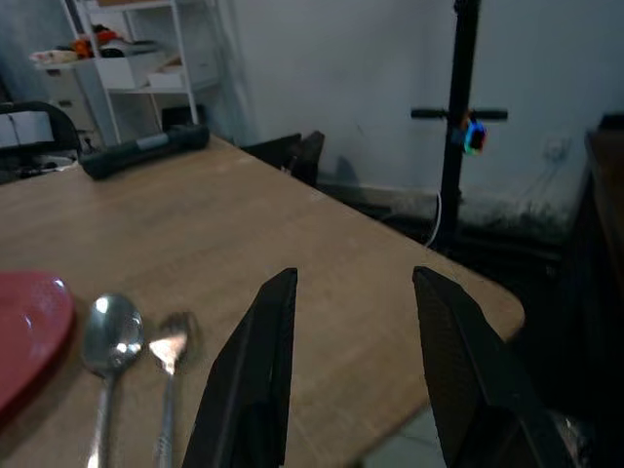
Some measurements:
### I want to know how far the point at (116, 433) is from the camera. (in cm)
22.2 centimeters.

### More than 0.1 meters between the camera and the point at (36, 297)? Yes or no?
yes

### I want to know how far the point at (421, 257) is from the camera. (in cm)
Roughly 33.0 centimeters.

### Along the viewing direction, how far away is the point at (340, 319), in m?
It's 0.281 meters away.

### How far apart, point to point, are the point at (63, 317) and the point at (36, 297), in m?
Close to 0.056 meters.

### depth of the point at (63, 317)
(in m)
I'd estimate 0.302 meters.

